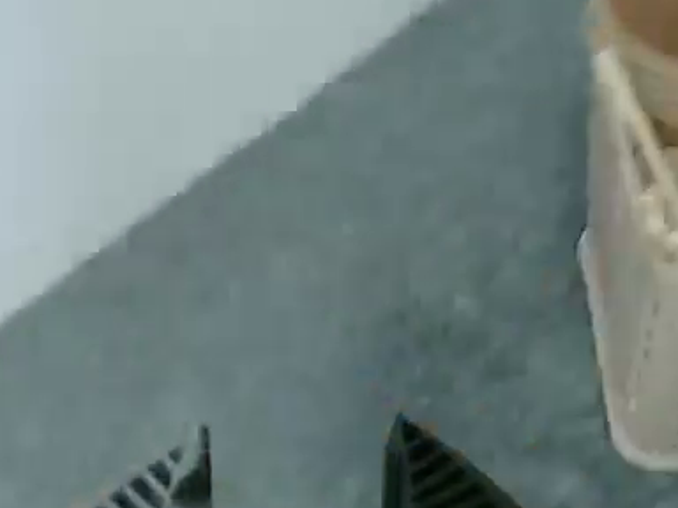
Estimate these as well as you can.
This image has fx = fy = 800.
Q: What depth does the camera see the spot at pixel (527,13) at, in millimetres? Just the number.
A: 462
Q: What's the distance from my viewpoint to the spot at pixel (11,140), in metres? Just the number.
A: 0.451
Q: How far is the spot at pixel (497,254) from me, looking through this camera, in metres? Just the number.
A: 0.394
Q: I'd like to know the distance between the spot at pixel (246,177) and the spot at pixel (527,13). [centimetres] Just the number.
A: 18.1
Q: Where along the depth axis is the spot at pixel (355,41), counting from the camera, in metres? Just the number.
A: 0.548
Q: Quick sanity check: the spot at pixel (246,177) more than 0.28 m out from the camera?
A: yes
